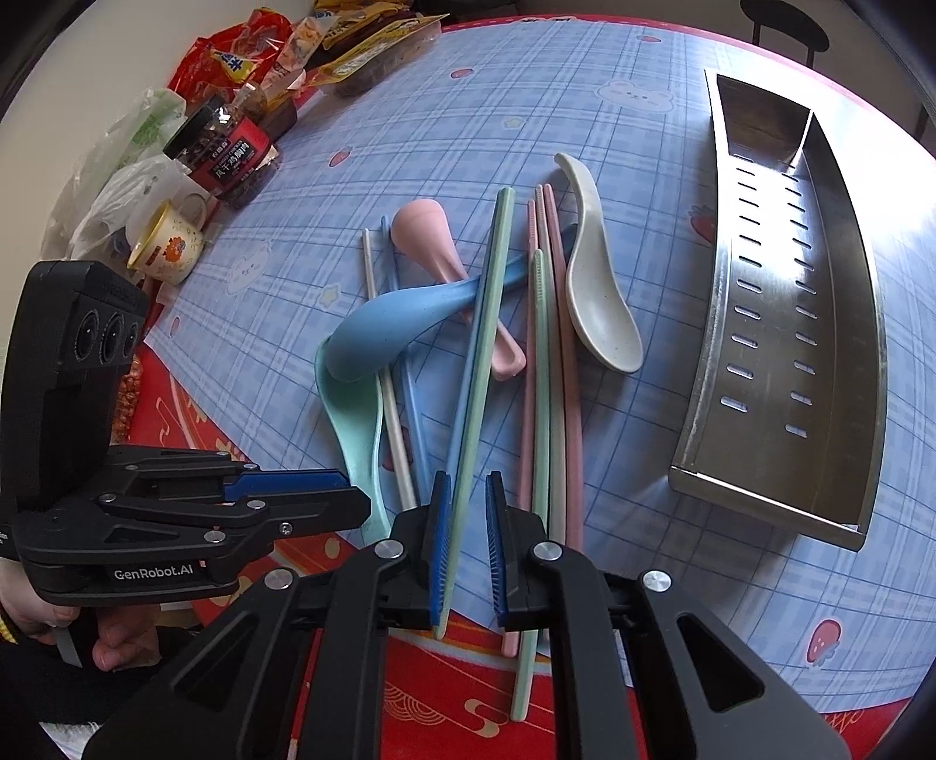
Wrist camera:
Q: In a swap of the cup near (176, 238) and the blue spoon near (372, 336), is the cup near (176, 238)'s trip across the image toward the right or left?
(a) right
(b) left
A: (a) right
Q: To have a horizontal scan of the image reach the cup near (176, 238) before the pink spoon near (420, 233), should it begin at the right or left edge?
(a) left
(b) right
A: (a) left
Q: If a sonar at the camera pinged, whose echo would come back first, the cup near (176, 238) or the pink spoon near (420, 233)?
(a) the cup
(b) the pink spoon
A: (b) the pink spoon
